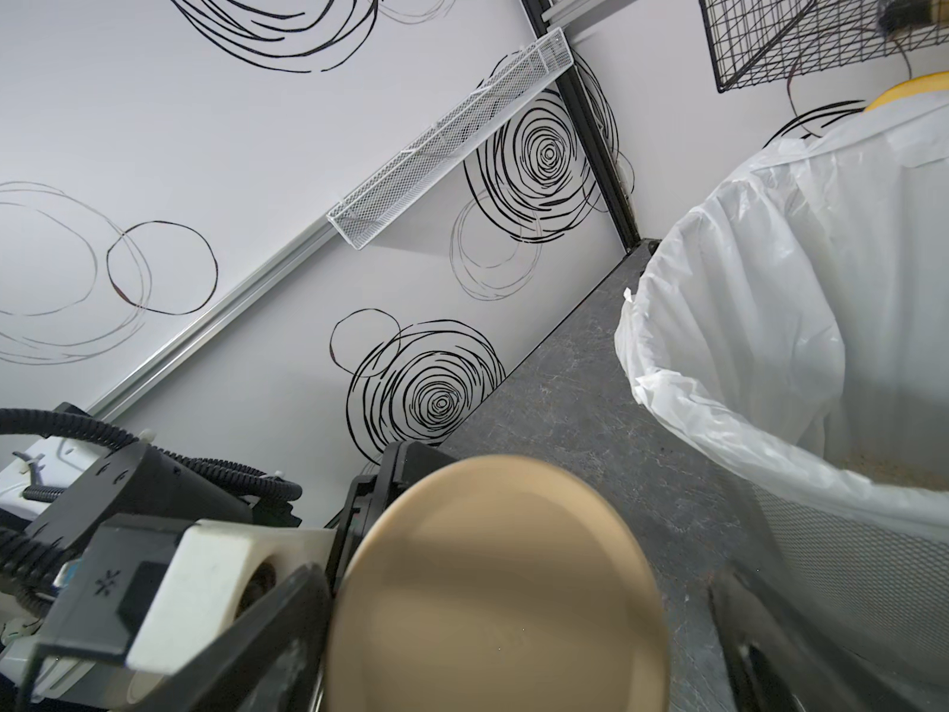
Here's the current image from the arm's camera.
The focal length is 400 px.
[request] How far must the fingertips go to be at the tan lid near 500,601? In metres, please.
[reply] 0.007 metres
